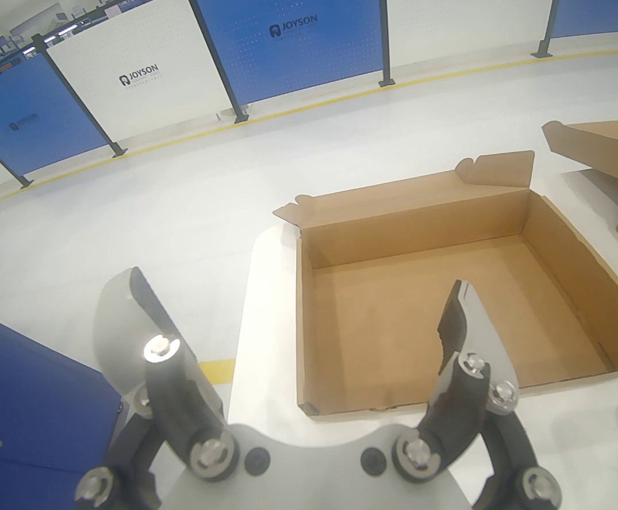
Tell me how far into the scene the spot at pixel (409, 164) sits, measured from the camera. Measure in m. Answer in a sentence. Its depth is about 1.84 m.
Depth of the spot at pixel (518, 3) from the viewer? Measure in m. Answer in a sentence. The camera is 2.25 m from the spot at pixel (518, 3).
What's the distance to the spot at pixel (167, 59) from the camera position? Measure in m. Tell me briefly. 2.73 m or so.
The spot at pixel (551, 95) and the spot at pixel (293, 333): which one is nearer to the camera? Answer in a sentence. Pretty sure it's the spot at pixel (293, 333).
